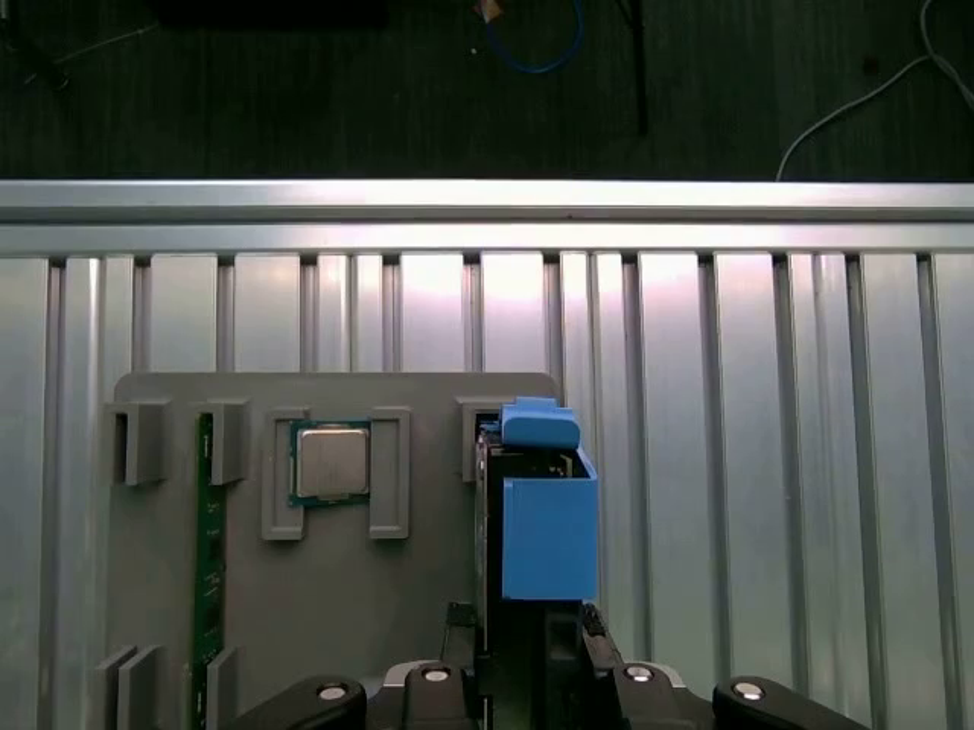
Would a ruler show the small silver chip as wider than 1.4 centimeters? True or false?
True

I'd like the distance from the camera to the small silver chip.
Roughly 26.9 centimeters

